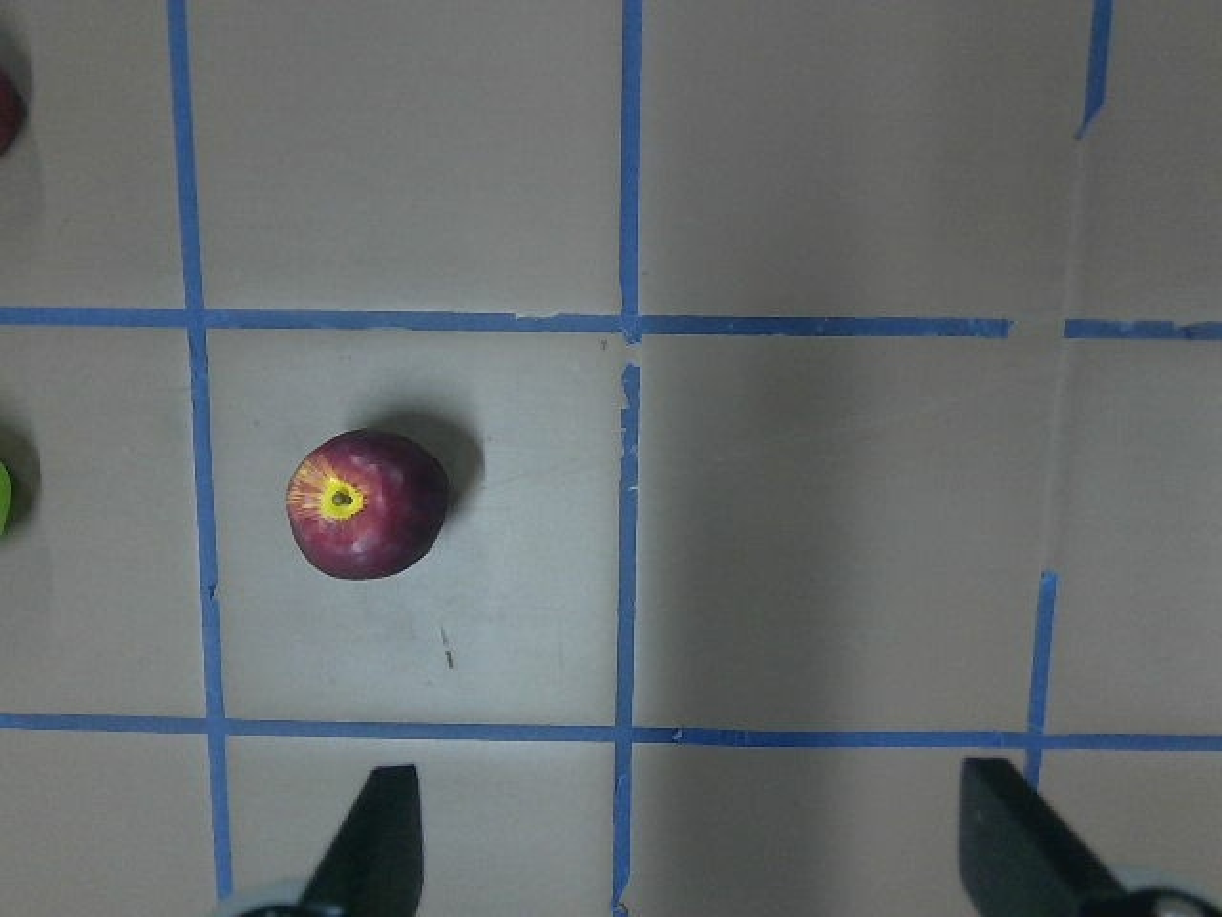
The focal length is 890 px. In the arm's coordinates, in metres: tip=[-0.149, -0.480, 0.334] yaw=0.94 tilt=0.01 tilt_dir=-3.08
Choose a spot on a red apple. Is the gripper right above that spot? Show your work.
Red apple: at (367, 495)
Going straight down, the gripper lands at: (646, 499)
Offset right in the image ≈ -0.135 m
Offset up in the image ≈ 0.015 m
Image right, in the arm's axes = (cos(yaw), sin(yaw)) = (cos(0.94), sin(0.94)) = (0.590, 0.808)
Image up, in the arm's axes = (-sin(yaw), cos(yaw)) = (-0.808, 0.590)
Move = offset right · image right + offset up · image up = -0.135 · (0.590, 0.808) + 0.015 · (-0.808, 0.590) = (-0.092, -0.100) m
Goal = tip + move = (-0.149, -0.480) + (-0.092, -0.100) = (-0.241, -0.580) m
Distance to move = √((-0.092)² + (-0.100)²) = 0.136 m
Lined up (within 0.02 m)? 0.136 ≥ 0.02, so no
